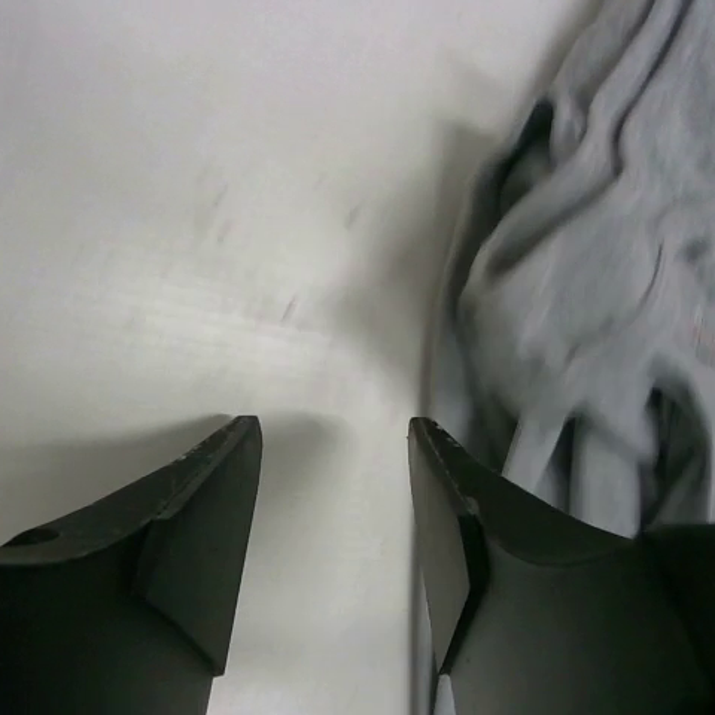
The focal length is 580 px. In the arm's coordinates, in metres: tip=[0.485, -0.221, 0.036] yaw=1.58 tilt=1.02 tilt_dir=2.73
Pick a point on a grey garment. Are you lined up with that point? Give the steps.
Grey garment: at (580, 373)
Going straight down, the gripper lands at: (301, 425)
Gap right in the picture ≈ 0.074 m
Gap up in the picture ≈ 0.014 m
Picture right, in the arm's axes = (cos(yaw), sin(yaw)) = (cos(1.58), sin(1.58)) = (-0.009, 1.000)
Picture up, in the arm's axes = (-sin(yaw), cos(yaw)) = (-1.000, -0.009)
Move = gap right * picture right + gap up * picture up = 0.074 * (-0.009, 1.000) + 0.014 * (-1.000, -0.009) = (-0.015, 0.074) m
New position = tip + move = (0.485, -0.221) + (-0.015, 0.074) = (0.470, -0.147) m
Length of the move = sqrt((-0.015)^2 + 0.074^2) = 0.076 m
Lined up (within 0.02 m)? 0.076 >= 0.02, so no
